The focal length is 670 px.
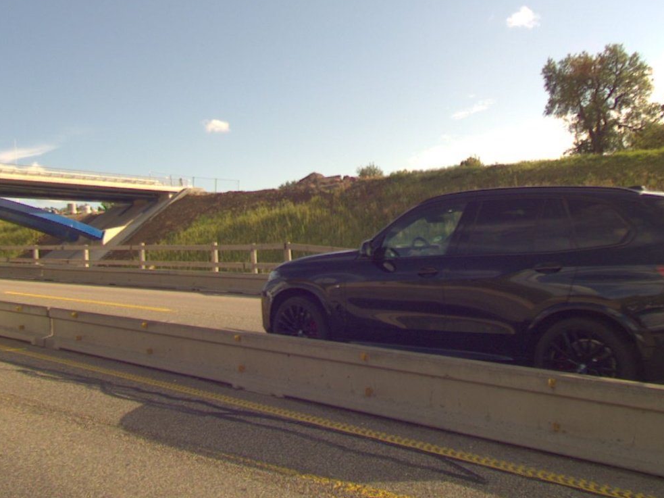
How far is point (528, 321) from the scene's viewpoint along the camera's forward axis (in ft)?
17.9

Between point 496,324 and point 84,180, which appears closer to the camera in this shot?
point 496,324

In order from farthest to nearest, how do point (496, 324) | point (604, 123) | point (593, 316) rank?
point (604, 123)
point (496, 324)
point (593, 316)

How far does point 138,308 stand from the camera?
13.5m

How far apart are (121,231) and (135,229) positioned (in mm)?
1926

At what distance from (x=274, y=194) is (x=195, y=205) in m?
11.6

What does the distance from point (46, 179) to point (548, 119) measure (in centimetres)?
5401

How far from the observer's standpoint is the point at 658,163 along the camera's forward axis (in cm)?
4801

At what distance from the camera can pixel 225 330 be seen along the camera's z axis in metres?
10.2

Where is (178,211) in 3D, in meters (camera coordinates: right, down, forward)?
(-17.92, -4.31, 78.93)

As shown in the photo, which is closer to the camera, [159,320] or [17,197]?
[159,320]

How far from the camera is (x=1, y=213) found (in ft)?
230

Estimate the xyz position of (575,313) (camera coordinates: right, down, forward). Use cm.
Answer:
(184, 47, 511)

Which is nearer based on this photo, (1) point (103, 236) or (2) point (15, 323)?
(2) point (15, 323)

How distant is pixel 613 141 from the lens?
68.5 m

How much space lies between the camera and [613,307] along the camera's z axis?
4.97m

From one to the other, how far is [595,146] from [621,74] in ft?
26.7

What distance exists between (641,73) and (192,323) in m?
63.0

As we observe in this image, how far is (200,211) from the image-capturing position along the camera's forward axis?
7679 centimetres

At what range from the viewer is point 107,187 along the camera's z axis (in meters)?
75.6

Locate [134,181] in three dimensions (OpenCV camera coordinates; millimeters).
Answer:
(-23072, -7767, 78698)

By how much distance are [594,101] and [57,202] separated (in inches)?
2374

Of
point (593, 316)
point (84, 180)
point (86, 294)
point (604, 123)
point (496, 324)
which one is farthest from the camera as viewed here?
point (84, 180)
